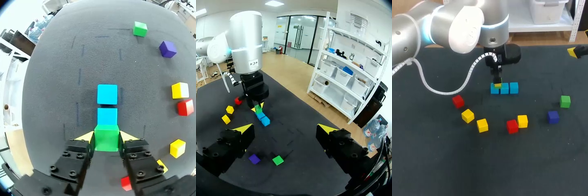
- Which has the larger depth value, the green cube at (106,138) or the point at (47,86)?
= point at (47,86)
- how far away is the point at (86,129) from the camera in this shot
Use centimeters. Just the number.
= 15.9
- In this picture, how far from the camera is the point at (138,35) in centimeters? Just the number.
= 15.6
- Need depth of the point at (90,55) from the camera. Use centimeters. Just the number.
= 17.3
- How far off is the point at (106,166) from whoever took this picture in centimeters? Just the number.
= 14.4
